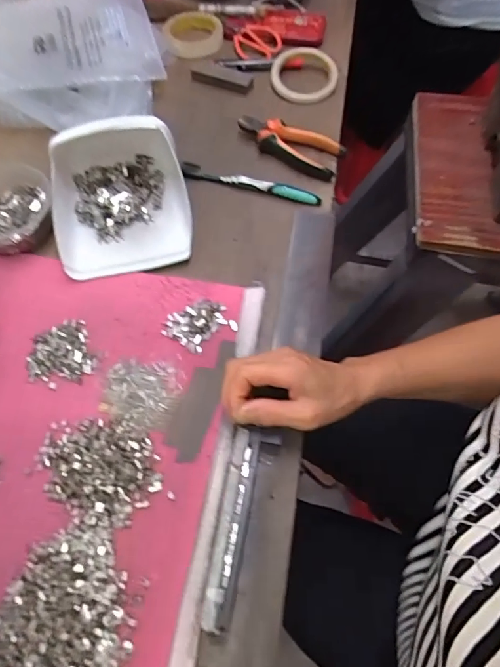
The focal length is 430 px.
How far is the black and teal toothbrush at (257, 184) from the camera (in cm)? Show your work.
Edges: (181, 168), (321, 200)
Physical span parallel to the image plane ≈ 18.4 cm
Apparent span = √((321 - 181)² + (200 - 168)²) = 144 px
Distance from the camera = focal length · physical span / apparent span = 430 · 18.4 / 144 = 54.9 cm
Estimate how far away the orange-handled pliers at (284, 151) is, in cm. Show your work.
Edges: (237, 122), (338, 158)
Physical span parallel to the image plane ≈ 14.4 cm
Apparent span = √((338 - 237)² + (158 - 122)²) = 107 px
Distance from the camera = focal length · physical span / apparent span = 430 · 14.4 / 107 = 57.9 cm
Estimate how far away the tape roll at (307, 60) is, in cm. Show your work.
Edges: (269, 75), (338, 75)
Physical span parallel to the image plane ≈ 10.6 cm
Apparent span = 338 - 269 = 69 px
Distance from the camera = focal length · physical span / apparent span = 430 · 10.6 / 69 = 66.1 cm
